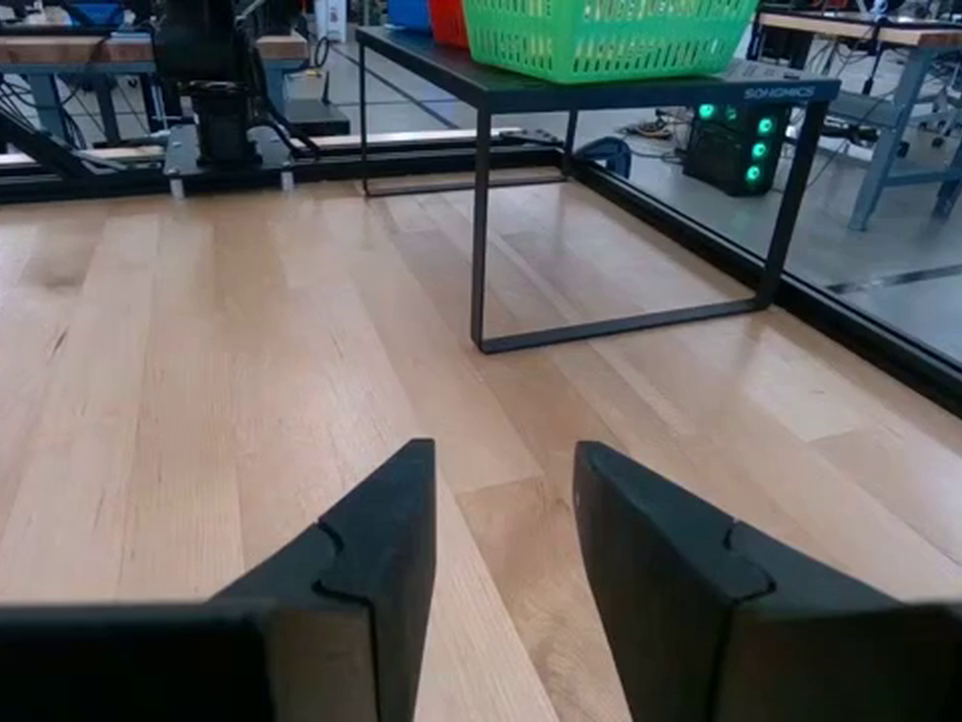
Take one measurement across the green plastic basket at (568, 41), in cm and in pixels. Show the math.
True size ≈ 15.5 cm
Opposite edges: (469, 42), (738, 42)
Size in pixels = 738 - 469 = 269 px
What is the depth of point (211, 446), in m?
0.32
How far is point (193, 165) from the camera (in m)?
0.64
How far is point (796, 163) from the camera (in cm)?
41.9
